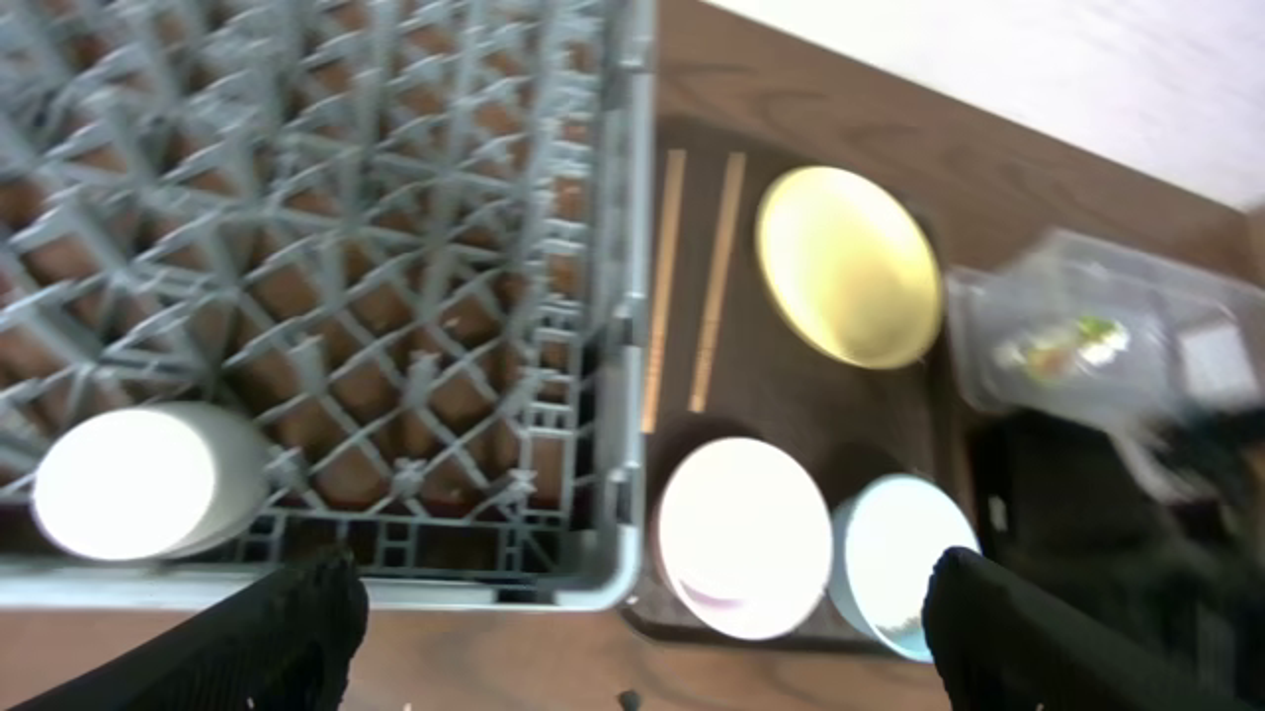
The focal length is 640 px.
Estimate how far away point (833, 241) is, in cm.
56.3
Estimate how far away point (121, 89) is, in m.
0.374
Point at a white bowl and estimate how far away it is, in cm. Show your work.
Pixel: (740, 534)
Edges: (676, 469), (813, 606)
Span in the image = sqrt((813 - 676)^2 + (606 - 469)^2) = 194 px
True span: about 12.6 cm
Distance from the camera = focal length * true span / span in the image = 640 * 12.6 / 194 = 41.6 cm
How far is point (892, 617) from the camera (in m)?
0.464
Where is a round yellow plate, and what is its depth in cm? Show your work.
Pixel: (850, 269)
Edges: (800, 171), (898, 365)
Span in the image = sqrt((898 - 800)^2 + (365 - 171)^2) = 217 px
True span: about 18.6 cm
Distance from the camera = focal length * true span / span in the image = 640 * 18.6 / 217 = 54.9 cm
